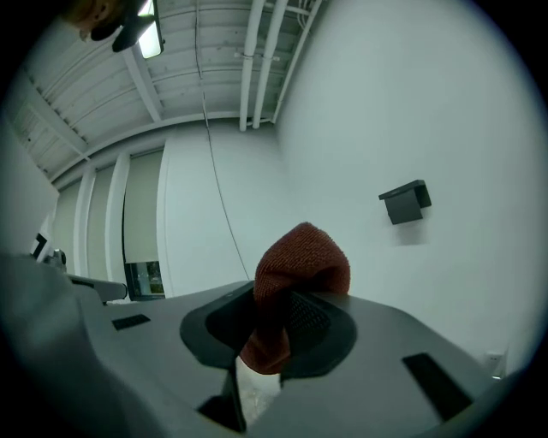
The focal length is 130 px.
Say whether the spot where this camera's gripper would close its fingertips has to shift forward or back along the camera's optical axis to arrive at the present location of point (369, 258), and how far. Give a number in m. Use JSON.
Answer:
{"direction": "forward", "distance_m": 0.509}

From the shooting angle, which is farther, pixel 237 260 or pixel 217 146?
pixel 217 146

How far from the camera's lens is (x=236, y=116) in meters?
1.586

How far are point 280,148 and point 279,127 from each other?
0.966 ft

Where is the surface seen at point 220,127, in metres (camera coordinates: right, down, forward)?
(-0.782, -1.311, 1.633)

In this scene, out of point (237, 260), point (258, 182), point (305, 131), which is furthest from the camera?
point (258, 182)

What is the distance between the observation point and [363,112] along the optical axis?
493 millimetres

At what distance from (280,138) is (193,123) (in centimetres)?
137.6

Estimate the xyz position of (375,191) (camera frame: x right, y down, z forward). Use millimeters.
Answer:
(515, -125, 550)

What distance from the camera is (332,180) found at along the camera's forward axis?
2.799 ft

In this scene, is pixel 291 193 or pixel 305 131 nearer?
pixel 305 131

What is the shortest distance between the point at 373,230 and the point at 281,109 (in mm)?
1768

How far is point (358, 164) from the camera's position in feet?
2.046

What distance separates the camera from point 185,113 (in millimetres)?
1337

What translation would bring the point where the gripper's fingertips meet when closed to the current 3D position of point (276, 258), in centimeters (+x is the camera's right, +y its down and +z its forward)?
(0.9, -2.4, -2.1)

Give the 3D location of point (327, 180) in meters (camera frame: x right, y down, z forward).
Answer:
(0.404, -0.262, 0.908)

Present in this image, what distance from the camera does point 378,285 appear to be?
546mm

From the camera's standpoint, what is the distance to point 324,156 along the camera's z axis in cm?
89.0

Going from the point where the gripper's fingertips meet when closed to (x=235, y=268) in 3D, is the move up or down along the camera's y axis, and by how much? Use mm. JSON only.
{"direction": "down", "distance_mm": 469}

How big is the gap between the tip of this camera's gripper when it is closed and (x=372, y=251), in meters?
0.749

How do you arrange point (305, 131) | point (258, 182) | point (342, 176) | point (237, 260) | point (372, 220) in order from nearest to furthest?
point (372, 220) < point (342, 176) < point (305, 131) < point (237, 260) < point (258, 182)

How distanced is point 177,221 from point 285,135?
159.8 centimetres

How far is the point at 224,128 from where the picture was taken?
1.640 metres

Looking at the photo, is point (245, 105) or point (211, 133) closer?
point (245, 105)

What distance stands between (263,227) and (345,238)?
82.4 centimetres

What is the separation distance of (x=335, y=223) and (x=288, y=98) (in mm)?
1472

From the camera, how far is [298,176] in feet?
4.330
